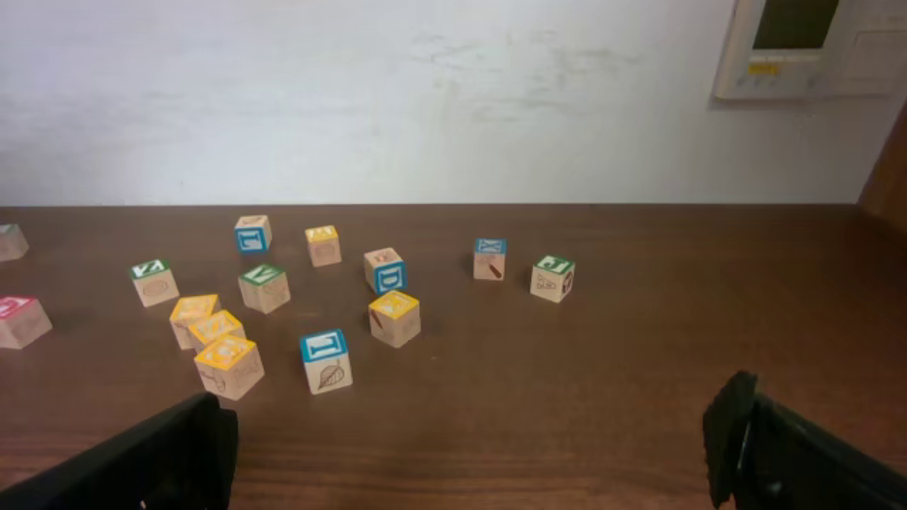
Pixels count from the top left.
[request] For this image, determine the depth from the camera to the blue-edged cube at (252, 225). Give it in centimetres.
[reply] about 49.6 centimetres
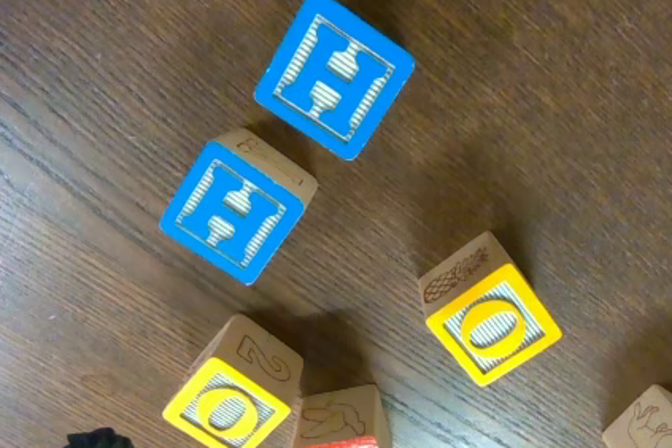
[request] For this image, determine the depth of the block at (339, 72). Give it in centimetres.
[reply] about 12.5 centimetres
